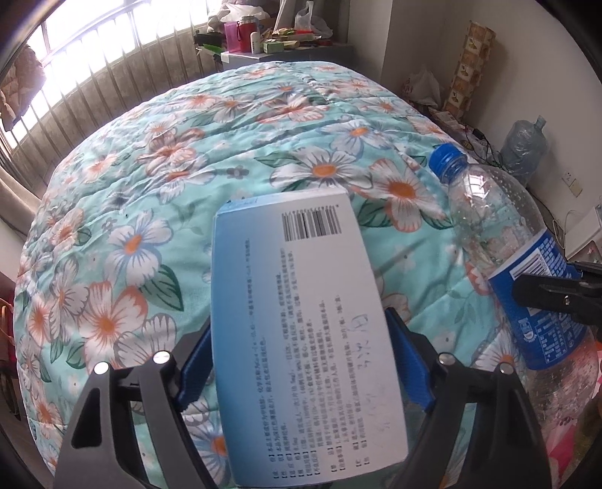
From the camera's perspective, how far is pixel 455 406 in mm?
47

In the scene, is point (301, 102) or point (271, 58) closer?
point (301, 102)

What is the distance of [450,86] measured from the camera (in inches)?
37.14

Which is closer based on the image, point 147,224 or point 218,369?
point 218,369

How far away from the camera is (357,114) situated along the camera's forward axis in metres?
0.222

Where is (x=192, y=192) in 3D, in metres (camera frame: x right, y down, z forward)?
(-0.085, -0.048, 0.162)

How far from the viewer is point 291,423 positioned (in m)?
0.069

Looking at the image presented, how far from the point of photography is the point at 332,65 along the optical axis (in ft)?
1.153

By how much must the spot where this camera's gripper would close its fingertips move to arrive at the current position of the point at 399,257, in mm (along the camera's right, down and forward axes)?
(62, -32, 6)

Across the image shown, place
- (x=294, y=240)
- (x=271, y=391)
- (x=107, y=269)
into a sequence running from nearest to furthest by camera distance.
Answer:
(x=271, y=391) < (x=294, y=240) < (x=107, y=269)

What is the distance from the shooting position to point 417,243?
141mm

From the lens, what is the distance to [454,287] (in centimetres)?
12.8

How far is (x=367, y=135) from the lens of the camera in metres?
0.188

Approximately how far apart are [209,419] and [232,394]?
1.73 inches

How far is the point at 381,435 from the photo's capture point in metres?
0.065

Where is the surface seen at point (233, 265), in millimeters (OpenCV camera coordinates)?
(-30, 6, 100)

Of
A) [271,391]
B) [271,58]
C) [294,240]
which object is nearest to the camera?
[271,391]

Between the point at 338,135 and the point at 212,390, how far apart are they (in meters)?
0.218

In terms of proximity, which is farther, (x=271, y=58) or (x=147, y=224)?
(x=271, y=58)

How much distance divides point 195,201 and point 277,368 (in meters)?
0.132

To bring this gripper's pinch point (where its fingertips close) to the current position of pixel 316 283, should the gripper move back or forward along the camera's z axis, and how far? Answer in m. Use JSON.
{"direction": "back", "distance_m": 0.035}

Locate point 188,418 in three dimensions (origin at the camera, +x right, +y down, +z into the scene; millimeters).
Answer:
(-61, 90, 90)

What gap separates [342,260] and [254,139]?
15.7cm

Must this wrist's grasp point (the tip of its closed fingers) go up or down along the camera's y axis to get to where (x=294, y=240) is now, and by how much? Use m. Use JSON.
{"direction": "up", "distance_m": 0.041}

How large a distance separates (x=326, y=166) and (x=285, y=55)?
2.908 feet

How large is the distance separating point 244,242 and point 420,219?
122 mm

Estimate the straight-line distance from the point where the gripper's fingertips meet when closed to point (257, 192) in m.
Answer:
0.089
